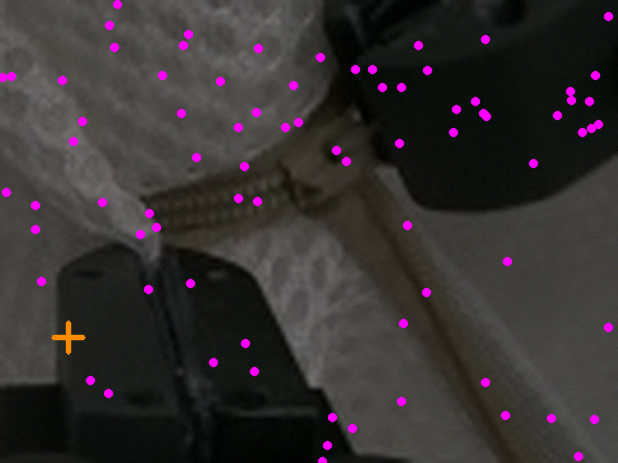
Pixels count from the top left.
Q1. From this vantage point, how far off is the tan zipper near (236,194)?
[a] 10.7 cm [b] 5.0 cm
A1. a

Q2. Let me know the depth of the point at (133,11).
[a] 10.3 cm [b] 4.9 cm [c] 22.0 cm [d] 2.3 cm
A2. a

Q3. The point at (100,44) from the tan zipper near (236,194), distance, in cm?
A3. 2.1 cm

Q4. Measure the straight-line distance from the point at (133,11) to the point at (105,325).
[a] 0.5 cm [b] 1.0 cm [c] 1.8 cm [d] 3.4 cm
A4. d

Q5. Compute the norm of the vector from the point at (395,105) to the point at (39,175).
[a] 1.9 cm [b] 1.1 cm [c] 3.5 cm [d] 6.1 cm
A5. c

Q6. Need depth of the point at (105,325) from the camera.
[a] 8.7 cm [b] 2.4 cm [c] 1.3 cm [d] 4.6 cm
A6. a

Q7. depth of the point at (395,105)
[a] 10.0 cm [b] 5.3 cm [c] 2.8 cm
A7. a

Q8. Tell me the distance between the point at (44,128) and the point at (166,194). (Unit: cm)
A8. 1.4 cm

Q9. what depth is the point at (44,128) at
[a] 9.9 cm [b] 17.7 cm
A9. a

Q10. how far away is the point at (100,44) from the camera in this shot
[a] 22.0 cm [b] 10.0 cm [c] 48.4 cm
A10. b

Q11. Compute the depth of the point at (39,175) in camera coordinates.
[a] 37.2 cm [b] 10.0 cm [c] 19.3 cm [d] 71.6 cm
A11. b

